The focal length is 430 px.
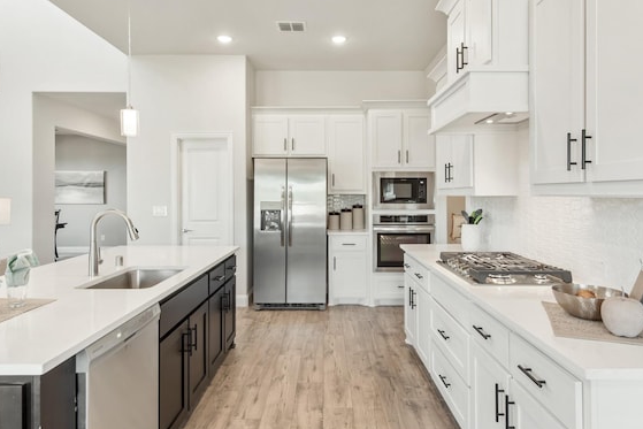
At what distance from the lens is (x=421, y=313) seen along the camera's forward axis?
322cm

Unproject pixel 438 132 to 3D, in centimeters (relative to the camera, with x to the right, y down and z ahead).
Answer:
(79, -55, 293)

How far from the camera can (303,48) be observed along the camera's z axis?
5011mm

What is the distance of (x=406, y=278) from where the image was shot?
3805 millimetres

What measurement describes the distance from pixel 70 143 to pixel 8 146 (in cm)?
453

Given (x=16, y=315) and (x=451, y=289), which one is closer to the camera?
(x=16, y=315)

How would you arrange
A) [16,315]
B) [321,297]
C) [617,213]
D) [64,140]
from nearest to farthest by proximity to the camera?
1. [16,315]
2. [617,213]
3. [321,297]
4. [64,140]

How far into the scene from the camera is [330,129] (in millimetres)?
5563

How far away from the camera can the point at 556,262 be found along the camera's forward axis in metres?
2.49

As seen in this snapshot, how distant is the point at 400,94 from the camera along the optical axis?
5892 mm

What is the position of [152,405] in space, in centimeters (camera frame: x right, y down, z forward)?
(-76, 86, 187)

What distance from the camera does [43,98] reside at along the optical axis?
18.9 feet

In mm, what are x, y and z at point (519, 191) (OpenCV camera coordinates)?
(1367, -157, 3000)

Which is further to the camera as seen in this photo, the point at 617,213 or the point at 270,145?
the point at 270,145

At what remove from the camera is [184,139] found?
17.3ft

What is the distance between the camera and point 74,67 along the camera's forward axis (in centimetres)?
559

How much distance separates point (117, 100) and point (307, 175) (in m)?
3.21

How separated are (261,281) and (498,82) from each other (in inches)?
145

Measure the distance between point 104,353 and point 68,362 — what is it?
14 centimetres

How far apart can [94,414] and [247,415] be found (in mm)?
1329

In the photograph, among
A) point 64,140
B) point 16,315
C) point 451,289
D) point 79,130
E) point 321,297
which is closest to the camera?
point 16,315

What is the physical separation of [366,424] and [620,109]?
2.01 meters

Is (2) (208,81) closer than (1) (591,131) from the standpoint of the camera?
No
